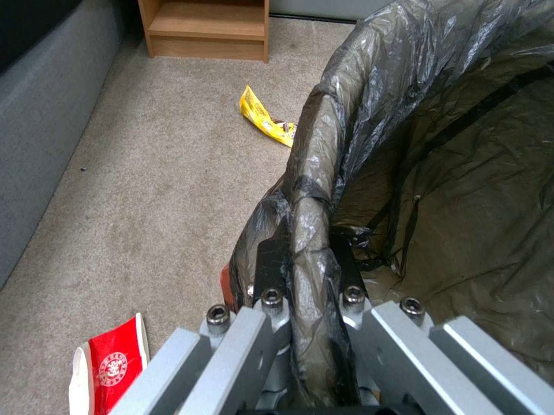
The distance between the lens and the point at (28, 240) is 49 centimeters.
Along the camera's viewing axis, the point at (183, 350) is 8 centimeters out.
Of the point at (234, 364) and the point at (388, 123), the lower depth value goes to the point at (234, 364).
